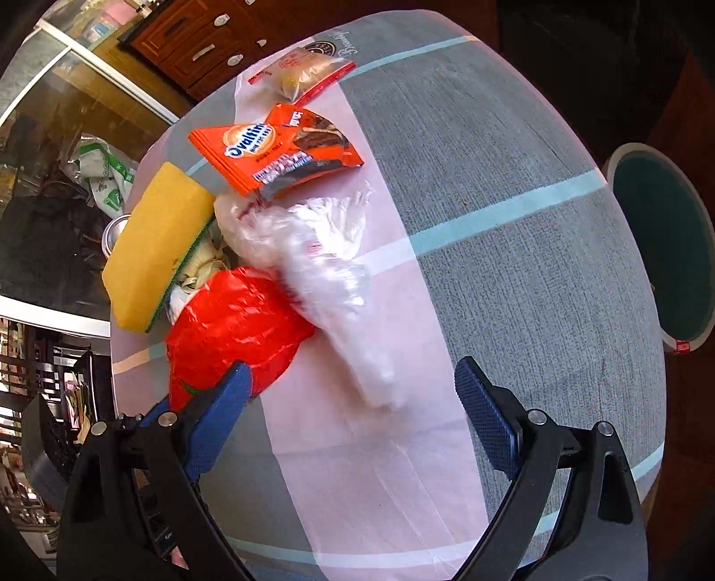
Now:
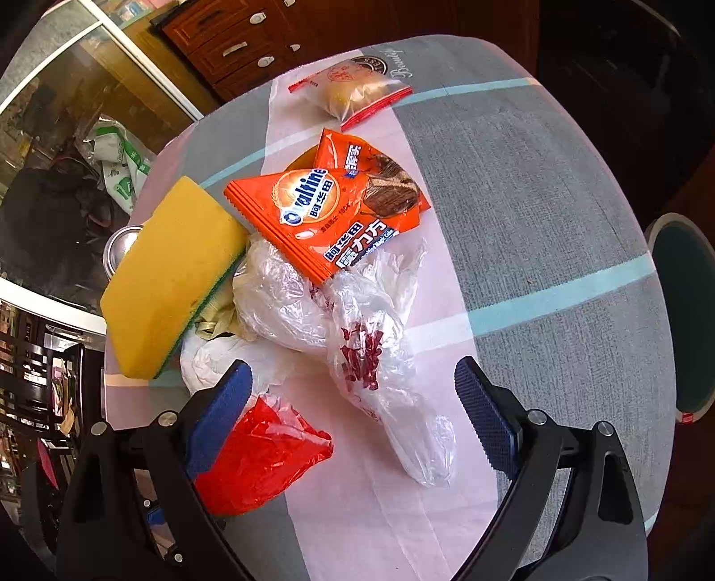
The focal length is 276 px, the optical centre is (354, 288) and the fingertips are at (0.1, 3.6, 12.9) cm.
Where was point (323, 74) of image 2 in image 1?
[276, 64]
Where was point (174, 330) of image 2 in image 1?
[160, 286]
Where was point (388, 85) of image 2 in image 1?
[332, 63]
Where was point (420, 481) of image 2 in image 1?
[386, 406]
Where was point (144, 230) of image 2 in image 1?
[134, 211]
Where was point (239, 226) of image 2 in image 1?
[209, 194]
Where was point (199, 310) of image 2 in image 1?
[181, 267]
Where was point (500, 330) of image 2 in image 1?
[441, 248]
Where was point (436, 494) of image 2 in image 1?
[404, 416]
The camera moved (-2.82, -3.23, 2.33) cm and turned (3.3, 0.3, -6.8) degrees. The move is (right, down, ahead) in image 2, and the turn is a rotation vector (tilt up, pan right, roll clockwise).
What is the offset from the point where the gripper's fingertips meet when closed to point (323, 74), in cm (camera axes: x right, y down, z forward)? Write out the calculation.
In image 1: (276, 64)
Lens distortion: too large to triangulate
Depth by eye ~ 21.0 cm
Right of the camera ~ -3.0 cm
Down from the camera ~ -21.0 cm
Offset = (right, down, depth) - fingertips = (-3.0, -21.0, 21.0) - (0.1, 3.6, 12.9) = (-3.1, -24.6, 8.1) cm
Would closing now pinch that exact spot? no
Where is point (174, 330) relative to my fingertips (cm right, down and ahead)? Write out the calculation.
In image 1: (160, 286)
Lens distortion: too large to triangulate
Depth by eye ~ 12.7 cm
Right of the camera ~ -9.9 cm
Down from the camera ~ 2.3 cm
Offset = (right, down, depth) - fingertips = (-9.9, 2.3, 12.7) - (0.1, 3.6, 12.9) = (-10.0, -1.3, -0.2) cm
Would closing now pinch that exact spot? no
